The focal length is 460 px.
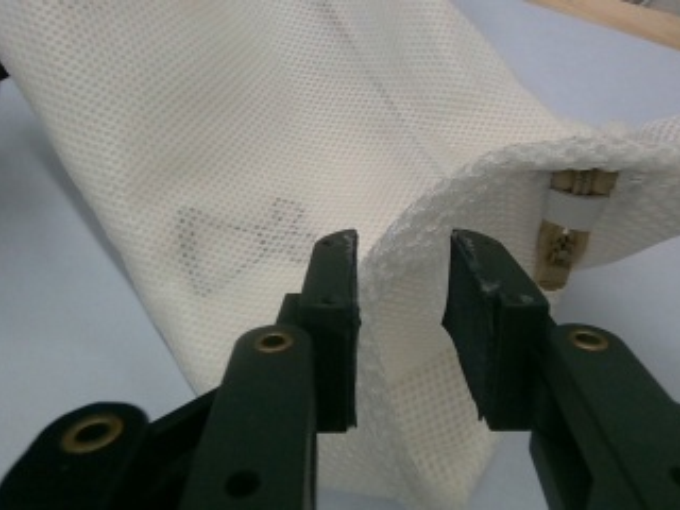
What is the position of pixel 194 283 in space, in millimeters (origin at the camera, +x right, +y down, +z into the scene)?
(-76, 15, 249)

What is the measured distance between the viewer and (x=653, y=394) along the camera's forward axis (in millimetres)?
57

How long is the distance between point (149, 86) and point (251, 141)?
0.06 m

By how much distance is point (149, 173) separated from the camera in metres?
0.25

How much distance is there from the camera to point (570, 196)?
0.15 meters

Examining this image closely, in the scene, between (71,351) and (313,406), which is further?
(71,351)

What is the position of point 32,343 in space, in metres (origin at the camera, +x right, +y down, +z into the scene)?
(-0.171, 0.049, 0.272)

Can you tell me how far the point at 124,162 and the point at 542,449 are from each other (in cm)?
23.6

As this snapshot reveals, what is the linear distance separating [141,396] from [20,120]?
320 millimetres

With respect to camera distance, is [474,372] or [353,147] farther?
[353,147]

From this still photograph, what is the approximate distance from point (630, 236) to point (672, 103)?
16.8cm

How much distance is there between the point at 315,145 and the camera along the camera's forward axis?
282 millimetres

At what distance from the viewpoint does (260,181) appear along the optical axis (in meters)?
0.27

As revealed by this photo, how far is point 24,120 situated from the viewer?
0.42 m

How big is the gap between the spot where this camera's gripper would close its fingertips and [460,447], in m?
0.10

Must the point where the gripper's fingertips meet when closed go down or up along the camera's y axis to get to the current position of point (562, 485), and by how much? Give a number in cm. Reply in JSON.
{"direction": "down", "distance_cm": 2.7}

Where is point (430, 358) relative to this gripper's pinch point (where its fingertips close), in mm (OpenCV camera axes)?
(18, 35, 72)

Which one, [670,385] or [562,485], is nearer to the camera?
[562,485]

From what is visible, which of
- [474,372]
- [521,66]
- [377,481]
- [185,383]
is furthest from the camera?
[521,66]

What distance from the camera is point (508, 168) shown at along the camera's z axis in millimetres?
129

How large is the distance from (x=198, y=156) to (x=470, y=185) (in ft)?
0.58

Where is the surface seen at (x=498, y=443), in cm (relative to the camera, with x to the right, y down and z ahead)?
(6.4, 7.6, 18.2)

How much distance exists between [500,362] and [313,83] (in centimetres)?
24.8

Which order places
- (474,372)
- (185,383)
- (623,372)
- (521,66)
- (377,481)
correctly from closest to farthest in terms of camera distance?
(623,372) → (474,372) → (377,481) → (185,383) → (521,66)

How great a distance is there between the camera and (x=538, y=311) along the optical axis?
0.239 ft

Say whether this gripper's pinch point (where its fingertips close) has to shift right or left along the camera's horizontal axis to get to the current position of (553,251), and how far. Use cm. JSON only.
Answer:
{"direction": "right", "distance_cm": 6.3}

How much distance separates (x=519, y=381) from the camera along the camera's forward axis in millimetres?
76
